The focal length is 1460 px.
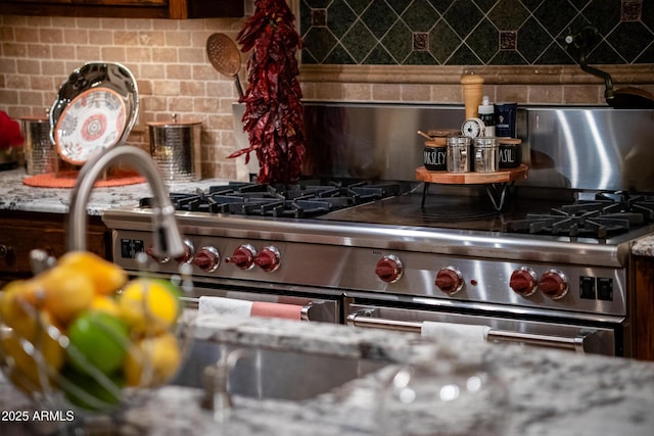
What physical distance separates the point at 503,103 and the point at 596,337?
1300mm

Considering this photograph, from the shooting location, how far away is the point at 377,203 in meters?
5.04

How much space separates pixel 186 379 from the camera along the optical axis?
9.48 ft

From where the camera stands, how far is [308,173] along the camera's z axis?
5720 mm

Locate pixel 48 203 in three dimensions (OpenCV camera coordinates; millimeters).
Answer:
(-999, -51, 5251)

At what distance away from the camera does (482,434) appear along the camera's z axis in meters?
1.82

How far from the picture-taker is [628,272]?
397 centimetres

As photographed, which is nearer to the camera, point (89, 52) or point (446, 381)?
point (446, 381)

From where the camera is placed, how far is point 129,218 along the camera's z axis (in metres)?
4.93

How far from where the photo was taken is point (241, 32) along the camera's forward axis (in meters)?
5.41

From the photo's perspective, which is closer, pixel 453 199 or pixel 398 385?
pixel 398 385

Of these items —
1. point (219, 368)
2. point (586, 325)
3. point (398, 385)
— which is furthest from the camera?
point (586, 325)

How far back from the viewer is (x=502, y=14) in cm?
521

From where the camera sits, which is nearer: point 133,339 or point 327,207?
point 133,339

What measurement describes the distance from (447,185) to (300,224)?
1004 mm

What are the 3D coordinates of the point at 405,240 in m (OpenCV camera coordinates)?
(0.23, 0.07, 4.28)

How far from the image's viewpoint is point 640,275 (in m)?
3.98

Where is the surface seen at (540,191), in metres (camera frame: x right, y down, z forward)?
(0.75, -0.09, 5.14)

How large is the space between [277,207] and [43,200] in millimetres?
1021

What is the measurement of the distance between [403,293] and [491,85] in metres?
1.20

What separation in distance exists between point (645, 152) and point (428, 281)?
104 centimetres

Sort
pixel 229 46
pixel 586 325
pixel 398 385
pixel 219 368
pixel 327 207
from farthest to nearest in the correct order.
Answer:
pixel 229 46, pixel 327 207, pixel 586 325, pixel 219 368, pixel 398 385

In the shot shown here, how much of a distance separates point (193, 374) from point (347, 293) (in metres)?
1.63
